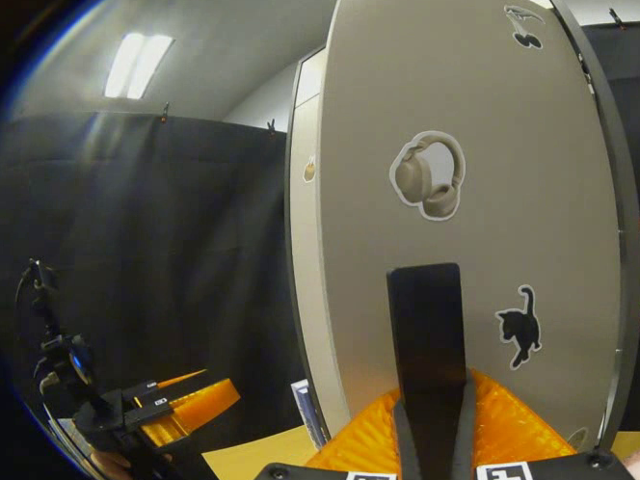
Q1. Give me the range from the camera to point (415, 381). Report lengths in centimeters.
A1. About 9.9 centimeters.

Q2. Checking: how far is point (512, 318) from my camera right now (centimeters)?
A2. About 12.6 centimeters.

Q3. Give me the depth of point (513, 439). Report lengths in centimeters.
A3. About 6.2 centimeters.

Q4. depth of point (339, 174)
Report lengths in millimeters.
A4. About 125 millimeters.

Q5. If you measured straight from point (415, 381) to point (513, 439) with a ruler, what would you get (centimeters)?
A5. About 4.4 centimeters.

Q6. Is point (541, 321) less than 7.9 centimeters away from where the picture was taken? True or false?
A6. False.

